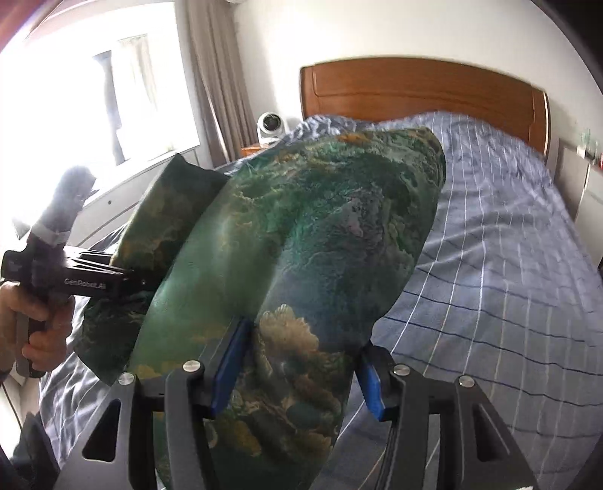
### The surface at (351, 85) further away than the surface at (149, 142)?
No

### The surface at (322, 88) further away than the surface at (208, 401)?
Yes

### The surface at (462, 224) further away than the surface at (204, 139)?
No

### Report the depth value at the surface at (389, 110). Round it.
Approximately 1.2 metres

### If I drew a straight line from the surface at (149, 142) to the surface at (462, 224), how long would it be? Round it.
Approximately 2.7 metres

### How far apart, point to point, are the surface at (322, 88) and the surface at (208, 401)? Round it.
Approximately 1.9 metres

